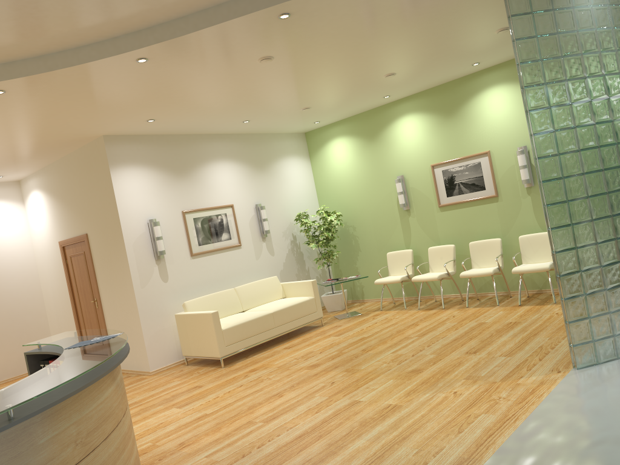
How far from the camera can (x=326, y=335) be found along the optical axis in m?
7.71

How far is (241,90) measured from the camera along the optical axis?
644 centimetres

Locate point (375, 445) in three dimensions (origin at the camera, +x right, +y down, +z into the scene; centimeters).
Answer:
(46, 151, 381)

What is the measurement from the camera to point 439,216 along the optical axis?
8.66 m

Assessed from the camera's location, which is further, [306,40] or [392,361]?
[392,361]

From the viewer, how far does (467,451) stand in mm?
3457

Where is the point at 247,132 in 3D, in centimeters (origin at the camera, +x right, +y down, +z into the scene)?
(-107, -170, 918)

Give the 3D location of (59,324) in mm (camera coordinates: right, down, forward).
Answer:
(-4297, 1574, 9215)

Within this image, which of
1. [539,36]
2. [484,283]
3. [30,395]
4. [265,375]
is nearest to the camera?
[30,395]

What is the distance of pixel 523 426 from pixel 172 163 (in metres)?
6.12

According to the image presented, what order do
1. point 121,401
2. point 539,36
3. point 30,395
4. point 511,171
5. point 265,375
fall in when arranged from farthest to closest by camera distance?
point 511,171
point 265,375
point 539,36
point 121,401
point 30,395

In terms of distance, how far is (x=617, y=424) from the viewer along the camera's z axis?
11.2 ft

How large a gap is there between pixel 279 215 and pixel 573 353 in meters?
5.87

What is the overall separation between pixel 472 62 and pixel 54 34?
5.27 meters

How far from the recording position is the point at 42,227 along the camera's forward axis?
29.9 feet

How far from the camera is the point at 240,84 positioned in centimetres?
616

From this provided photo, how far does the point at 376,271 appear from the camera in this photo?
965 cm

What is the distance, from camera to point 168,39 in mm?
4454

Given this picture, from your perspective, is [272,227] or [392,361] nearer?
[392,361]

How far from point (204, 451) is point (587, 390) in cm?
300

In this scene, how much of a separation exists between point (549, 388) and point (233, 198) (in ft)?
19.2

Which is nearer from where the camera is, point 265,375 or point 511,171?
point 265,375

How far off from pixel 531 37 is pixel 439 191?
4.26m
